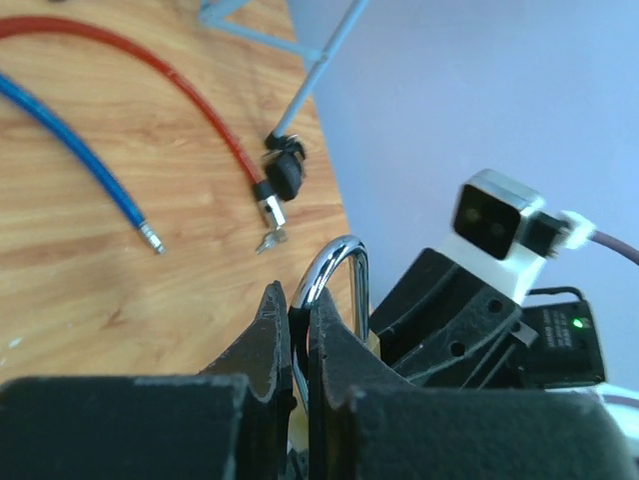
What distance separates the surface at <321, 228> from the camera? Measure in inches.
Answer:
27.4 in
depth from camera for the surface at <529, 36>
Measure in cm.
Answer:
67.2 cm
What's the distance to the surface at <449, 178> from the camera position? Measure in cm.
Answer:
75.2 cm
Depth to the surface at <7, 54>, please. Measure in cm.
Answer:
31.5 cm
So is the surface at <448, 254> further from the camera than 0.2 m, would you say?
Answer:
Yes
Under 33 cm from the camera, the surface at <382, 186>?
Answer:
No
